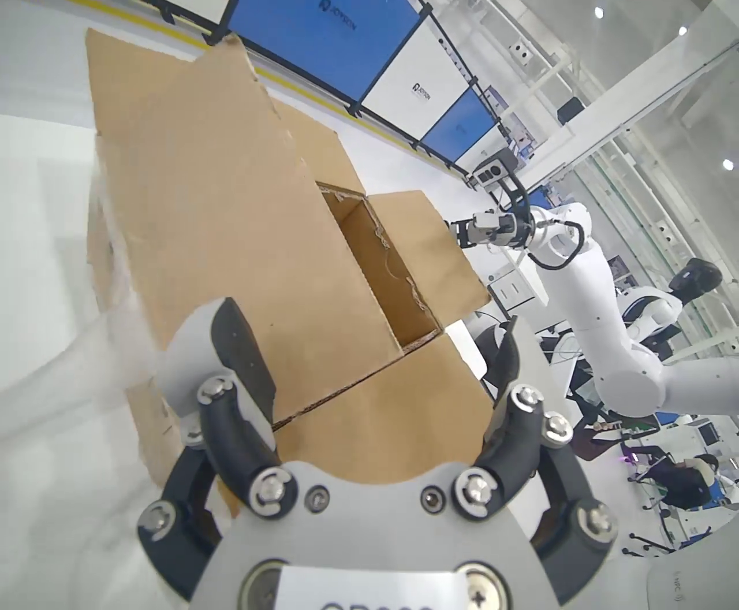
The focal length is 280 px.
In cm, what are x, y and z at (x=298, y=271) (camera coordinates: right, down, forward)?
(-4.1, -1.8, 14.6)

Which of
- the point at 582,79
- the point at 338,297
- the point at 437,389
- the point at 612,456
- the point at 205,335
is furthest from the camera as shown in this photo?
the point at 582,79

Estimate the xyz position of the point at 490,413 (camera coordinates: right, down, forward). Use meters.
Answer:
(0.140, 0.133, 0.336)

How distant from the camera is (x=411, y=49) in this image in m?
2.454

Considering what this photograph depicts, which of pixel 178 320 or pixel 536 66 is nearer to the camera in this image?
pixel 178 320

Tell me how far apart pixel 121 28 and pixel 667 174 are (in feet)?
24.063

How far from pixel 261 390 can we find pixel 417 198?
44.7 centimetres

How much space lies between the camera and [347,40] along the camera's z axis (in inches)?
84.54

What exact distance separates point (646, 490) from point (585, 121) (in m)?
5.609

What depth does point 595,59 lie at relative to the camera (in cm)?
423.3

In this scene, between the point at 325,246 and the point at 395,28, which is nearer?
the point at 325,246

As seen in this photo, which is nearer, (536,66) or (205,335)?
(205,335)

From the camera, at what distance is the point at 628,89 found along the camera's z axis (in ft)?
11.821

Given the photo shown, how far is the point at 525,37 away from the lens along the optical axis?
4351 millimetres

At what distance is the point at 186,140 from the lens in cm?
16.3

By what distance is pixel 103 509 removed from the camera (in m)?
0.199

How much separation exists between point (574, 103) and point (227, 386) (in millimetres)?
6729

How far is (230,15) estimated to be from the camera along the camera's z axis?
5.444 feet

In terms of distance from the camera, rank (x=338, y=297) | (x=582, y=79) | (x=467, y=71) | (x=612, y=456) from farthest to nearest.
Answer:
(x=582, y=79) → (x=612, y=456) → (x=467, y=71) → (x=338, y=297)

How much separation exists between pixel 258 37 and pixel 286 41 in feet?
0.688

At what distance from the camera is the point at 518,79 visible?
4715 millimetres

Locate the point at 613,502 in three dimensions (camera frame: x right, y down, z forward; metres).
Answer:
(2.730, 2.284, 2.921)

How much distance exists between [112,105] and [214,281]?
17.8 centimetres
